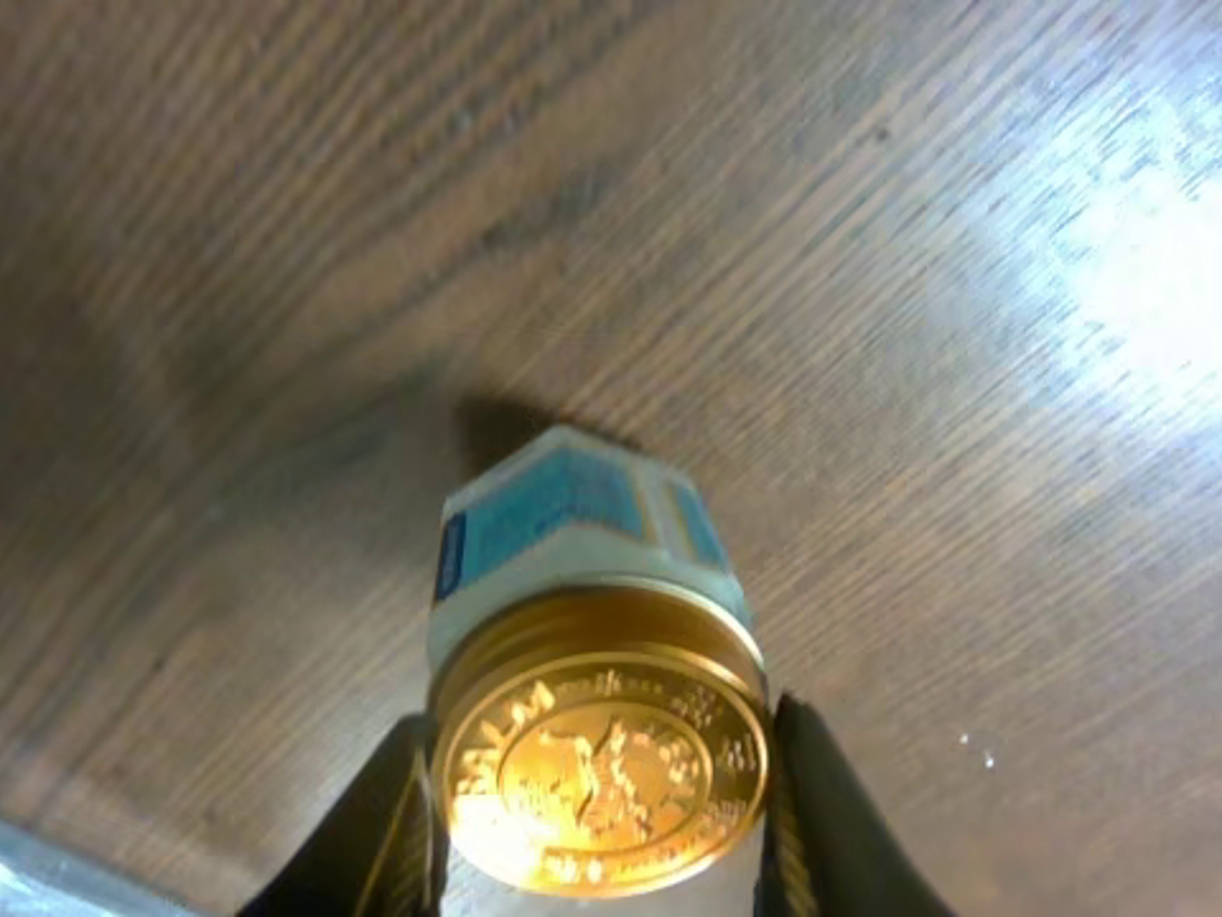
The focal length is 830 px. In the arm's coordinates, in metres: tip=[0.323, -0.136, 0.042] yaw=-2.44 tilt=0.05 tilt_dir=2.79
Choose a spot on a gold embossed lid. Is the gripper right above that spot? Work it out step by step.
Gold embossed lid: pixel (596, 696)
Spot straight below the gripper: (550, 758)
Error right in the image ≈ 0.004 m
Error up in the image ≈ 0.016 m
Image right, in the arm's axes = (cos(yaw), sin(yaw)) = (cos(-2.44), sin(-2.44)) = (-0.764, -0.645)
Image up, in the arm's axes = (-sin(yaw), cos(yaw)) = (0.645, -0.764)
Move = error right × image right + error up × image up = 0.004 × (-0.764, -0.645) + 0.016 × (0.645, -0.764) = (0.007, -0.015) m
Target = tip + move = (0.323, -0.136) + (0.007, -0.015) = (0.330, -0.151) m
Length of the move = √(0.007² + (-0.015)²) = 0.017 m
Lined up (within 0.02 m)? 0.017 < 0.02, so yes
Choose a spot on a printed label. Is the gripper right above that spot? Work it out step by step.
Printed label: pixel (574, 487)
Spot straight below the gripper: (550, 758)
Error right in the image ≈ 0.003 m
Error up in the image ≈ 0.021 m
Image right, in the arm's axes = (cos(yaw), sin(yaw)) = (cos(-2.44), sin(-2.44)) = (-0.764, -0.645)
Image up, in the arm's axes = (-sin(yaw), cos(yaw)) = (0.645, -0.764)
Move = error right × image right + error up × image up = 0.003 × (-0.764, -0.645) + 0.021 × (0.645, -0.764) = (0.011, -0.018) m
Target = tip + move = (0.323, -0.136) + (0.011, -0.018) = (0.334, -0.154) m
Length of the move = √(0.011² + (-0.018)²) = 0.021 m
Lined up (within 0.02 m)? 0.021 ≥ 0.02, so no
